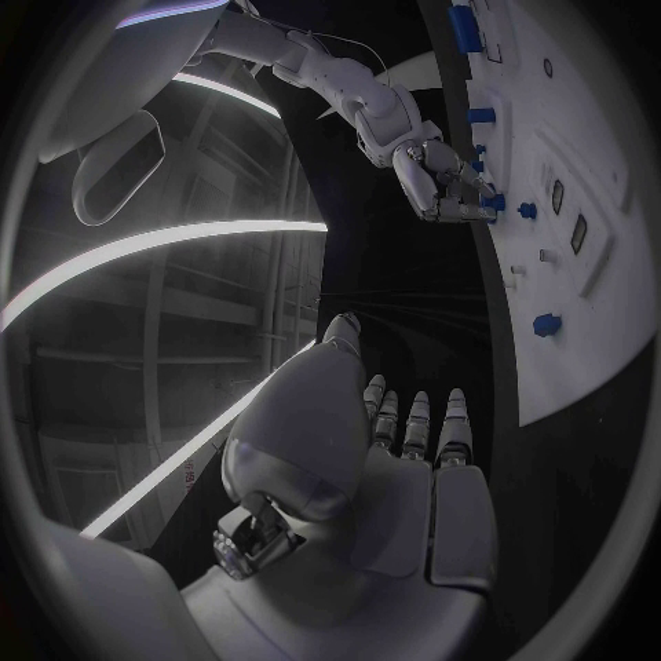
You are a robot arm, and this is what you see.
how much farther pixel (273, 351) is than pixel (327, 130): 1.02 m
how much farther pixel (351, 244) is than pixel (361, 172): 0.27 m
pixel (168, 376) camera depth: 1.54 m
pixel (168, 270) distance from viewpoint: 1.48 m
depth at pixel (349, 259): 1.41 m
